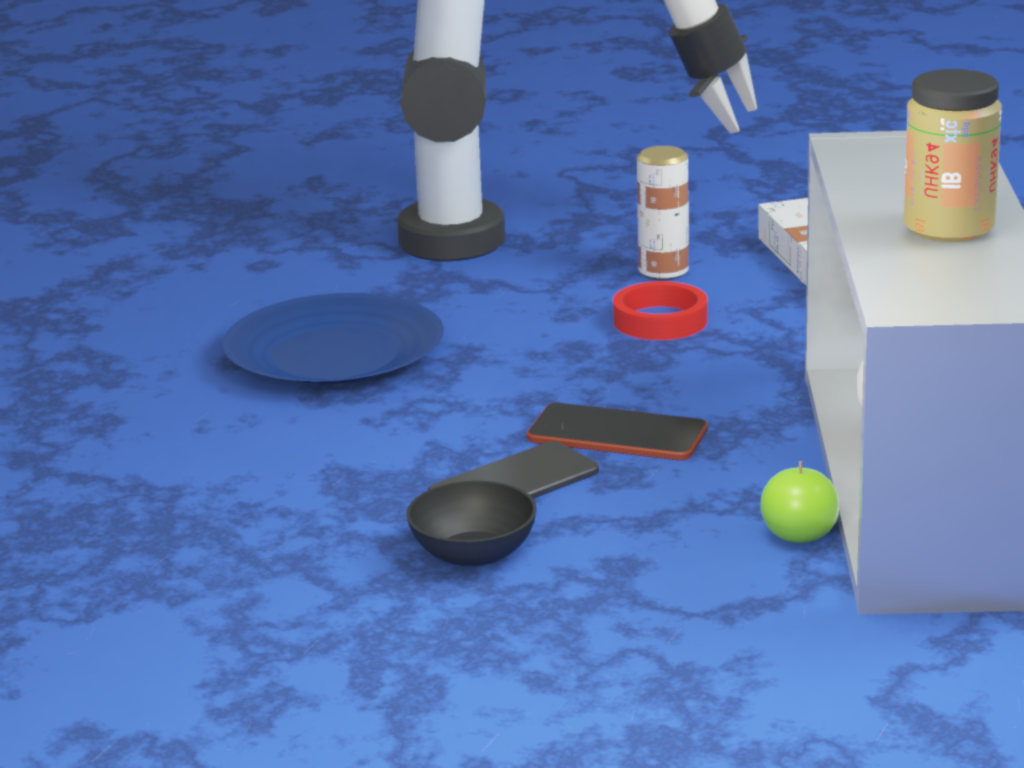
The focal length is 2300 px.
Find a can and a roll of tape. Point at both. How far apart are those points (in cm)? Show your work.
Can: pixel (662, 212), depth ~ 238.7 cm
Roll of tape: pixel (660, 322), depth ~ 227.4 cm
Difference in the image plane ~ 11.8 cm
Depth difference = 238.7 - 227.4 = 11.3 cm
Straight-line distance = sqrt(difference in the image plane**2 + depth difference**2) = sqrt(11.8**2 + 11.3**2) = 16.3 cm
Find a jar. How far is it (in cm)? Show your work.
Pixel: (952, 155)
Opposite edges: (949, 241), (955, 69)
Apparent size = sqrt((955 - 949)**2 + (241 - 69)**2) = 172 px
Real size ~ 13.6 cm
Depth = focal length * real size / apparent size = 2300 * 13.6 / 172 = 181.9 cm
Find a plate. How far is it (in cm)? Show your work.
Pixel: (333, 337)
Opposite edges: (224, 338), (441, 338)
Apparent size = 441 - 224 = 217 px
Real size ~ 21.6 cm
Depth = focal length * real size / apparent size = 2300 * 21.6 / 217 = 228.9 cm
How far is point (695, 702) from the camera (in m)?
1.681
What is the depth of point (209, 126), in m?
2.956
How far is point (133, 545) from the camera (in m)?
1.933
